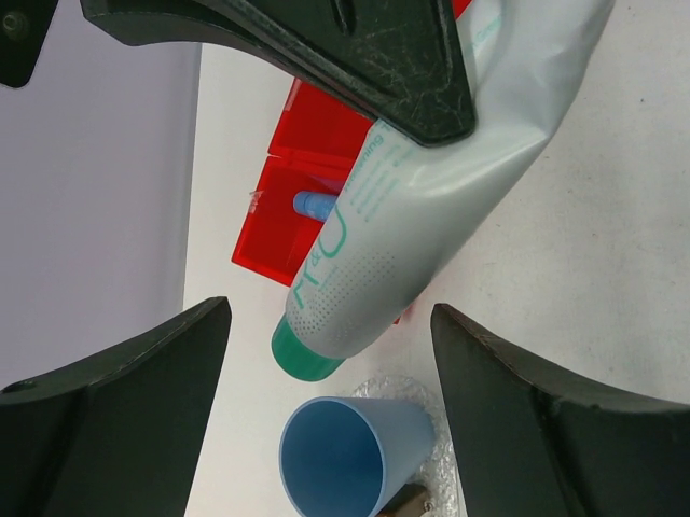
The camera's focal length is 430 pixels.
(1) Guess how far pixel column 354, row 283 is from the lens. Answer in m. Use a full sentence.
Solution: Pixel column 354, row 283 lies at roughly 0.118 metres from the camera.
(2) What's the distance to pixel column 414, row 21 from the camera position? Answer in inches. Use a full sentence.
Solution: The estimated depth of pixel column 414, row 21 from the camera is 3.7 inches.
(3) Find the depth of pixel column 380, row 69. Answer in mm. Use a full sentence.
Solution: The depth of pixel column 380, row 69 is 96 millimetres.
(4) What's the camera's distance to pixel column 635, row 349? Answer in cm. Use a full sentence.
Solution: The distance from the camera to pixel column 635, row 349 is 31.7 centimetres.
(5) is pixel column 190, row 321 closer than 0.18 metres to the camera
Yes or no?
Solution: yes
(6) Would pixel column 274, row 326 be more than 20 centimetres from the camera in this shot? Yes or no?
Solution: yes
